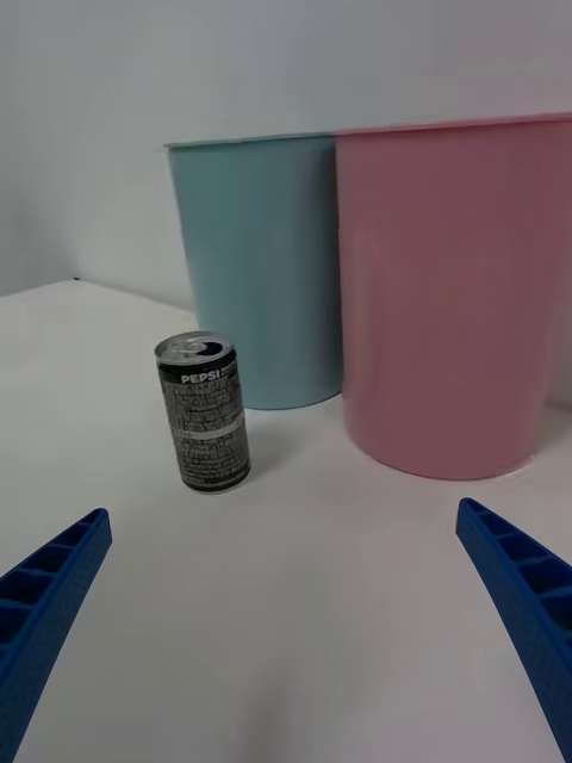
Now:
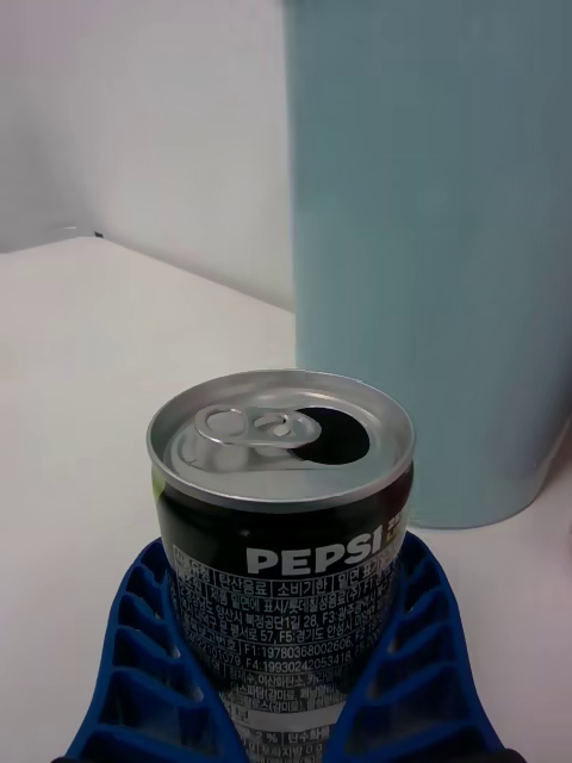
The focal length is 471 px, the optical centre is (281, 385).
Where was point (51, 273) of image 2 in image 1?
[41, 306]
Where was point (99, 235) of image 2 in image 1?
[76, 278]
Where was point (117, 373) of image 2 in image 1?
[92, 360]
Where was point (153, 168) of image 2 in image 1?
[116, 228]
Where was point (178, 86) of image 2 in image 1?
[130, 175]
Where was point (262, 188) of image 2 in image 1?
hidden
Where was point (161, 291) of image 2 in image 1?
[123, 314]
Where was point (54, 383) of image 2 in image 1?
[50, 367]
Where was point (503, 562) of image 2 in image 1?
[300, 424]
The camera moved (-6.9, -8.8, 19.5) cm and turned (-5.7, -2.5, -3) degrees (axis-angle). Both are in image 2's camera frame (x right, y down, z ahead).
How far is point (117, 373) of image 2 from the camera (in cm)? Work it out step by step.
Same point in image 1: (92, 360)
Lens distortion: small
Corrected for the turn = (92, 360) rotated by (5.7, 2.5, 3) degrees = (116, 304)
Parallax in y = 304 - 373 = -69 px
Pixels from centre = 304 - 385 = -81 px
Depth = (focal length * move down - pixels from centre * move ahead) / parallax = (471 * (-8.8) - (-81) * 19.5) / (-69) = (-4144.8 - (-1579.5)) / (-69) = -2565.3 / (-69) = 37.2 cm
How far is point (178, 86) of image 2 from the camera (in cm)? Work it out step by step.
Same point in image 1: (130, 175)
Lens distortion: small
Corrected for the turn = (130, 175) rotated by (5.7, 2.5, 3) degrees = (158, 112)
Parallax in y = 112 - 86 = 26 px
Pixels from centre = 112 - 385 = -273 px
Depth = (focal length * move down - pixels from centre * move ahead) / parallax = (471 * (-8.8) - (-273) * 19.5) / 26 = (-4144.8 - (-5323.5)) / 26 = 1178.7 / 26 = 45.3 cm
